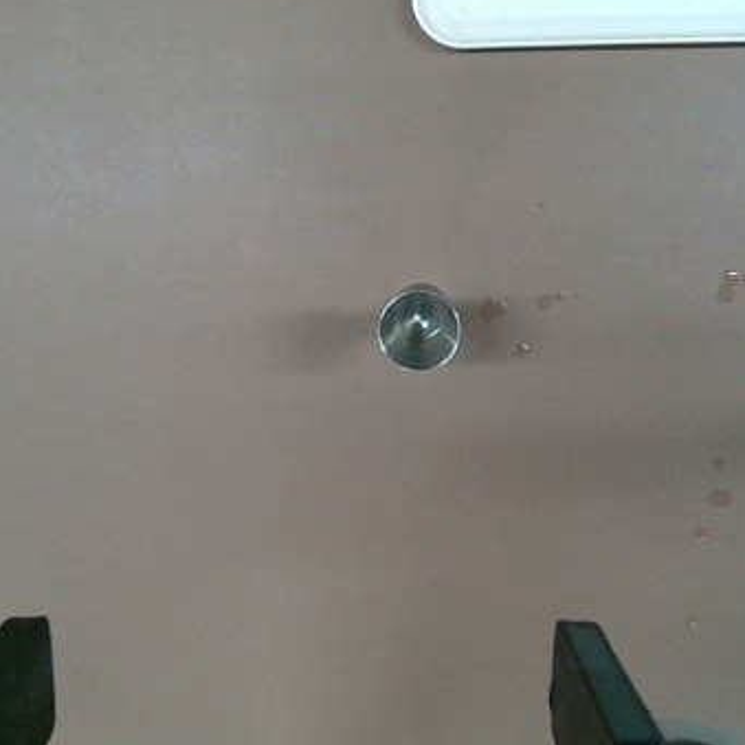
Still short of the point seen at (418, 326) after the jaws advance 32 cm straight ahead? yes
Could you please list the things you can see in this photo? There is a small round shiny metal object, part of a white object with a rounded corner, some droplets, two dark gripper fingers and part of a pale object at the bottom right edge, all over a brownish-grey surface.
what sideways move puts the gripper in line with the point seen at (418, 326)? 5.3 cm right
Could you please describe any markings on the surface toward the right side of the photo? The surface there is dotted with scattered small droplets that look like liquid.
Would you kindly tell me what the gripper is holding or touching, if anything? The gripper doesn't appear to be holding anything, as the space between its fingers is empty.
